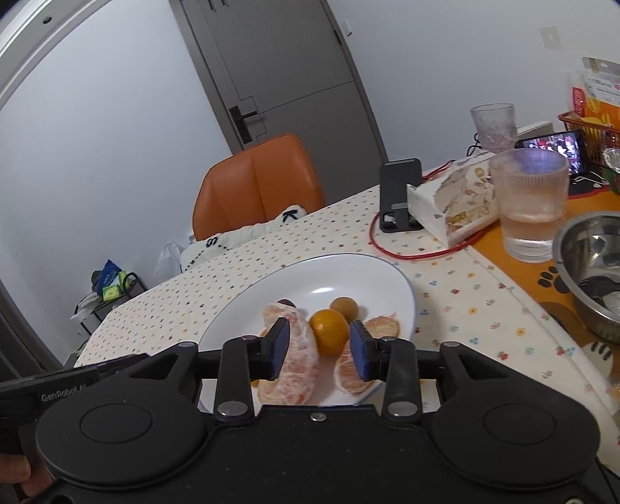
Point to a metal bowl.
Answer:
(593, 271)

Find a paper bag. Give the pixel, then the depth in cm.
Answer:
[453, 209], 28.2 cm

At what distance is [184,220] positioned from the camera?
5.596 feet

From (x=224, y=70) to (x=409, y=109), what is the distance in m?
1.061

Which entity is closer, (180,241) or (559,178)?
(559,178)

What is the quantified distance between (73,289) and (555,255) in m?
2.663

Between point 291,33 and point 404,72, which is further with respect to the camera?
point 291,33

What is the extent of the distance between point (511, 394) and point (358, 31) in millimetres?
1678

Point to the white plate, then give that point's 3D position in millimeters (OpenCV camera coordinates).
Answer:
[388,271], at (62, 15, 257)

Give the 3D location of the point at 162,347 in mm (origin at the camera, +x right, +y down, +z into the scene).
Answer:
(-221, 129, 350)

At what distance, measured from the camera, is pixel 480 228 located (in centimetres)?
30.0

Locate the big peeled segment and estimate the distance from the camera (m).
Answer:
[296, 361], 0.200 m

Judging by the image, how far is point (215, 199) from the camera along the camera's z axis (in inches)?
34.94

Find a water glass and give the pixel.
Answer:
(529,205)

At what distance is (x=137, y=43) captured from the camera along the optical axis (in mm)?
1158

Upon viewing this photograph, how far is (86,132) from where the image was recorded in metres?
1.312

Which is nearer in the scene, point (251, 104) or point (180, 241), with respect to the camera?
point (251, 104)

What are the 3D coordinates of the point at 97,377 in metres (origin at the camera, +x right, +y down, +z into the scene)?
(-0.139, 0.076, 0.130)

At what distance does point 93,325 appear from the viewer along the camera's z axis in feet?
5.501

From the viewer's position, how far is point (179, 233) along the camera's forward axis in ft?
5.685

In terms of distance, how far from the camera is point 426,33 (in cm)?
76.1

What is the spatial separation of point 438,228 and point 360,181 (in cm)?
157.0
